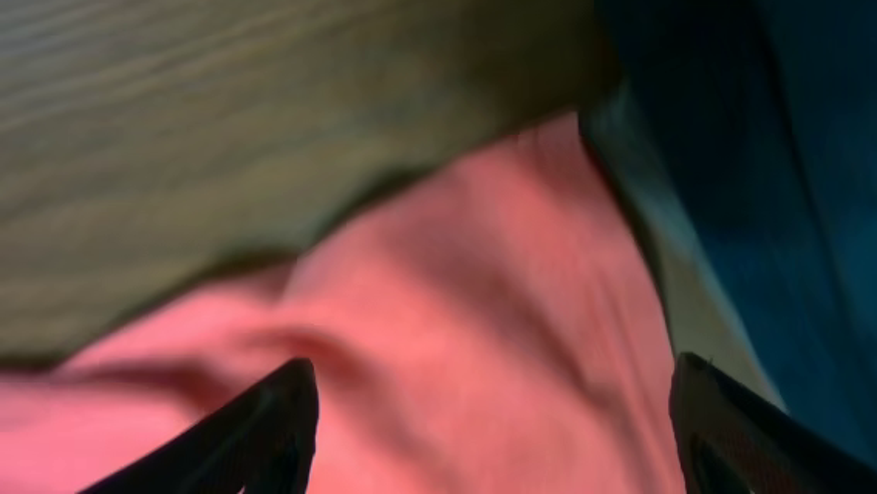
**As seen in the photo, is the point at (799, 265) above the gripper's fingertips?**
yes

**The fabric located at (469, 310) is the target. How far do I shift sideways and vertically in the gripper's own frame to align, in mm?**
left 7 mm / down 25 mm

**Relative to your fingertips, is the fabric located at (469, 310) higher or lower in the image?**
higher

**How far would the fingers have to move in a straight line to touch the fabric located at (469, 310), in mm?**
roughly 68 mm

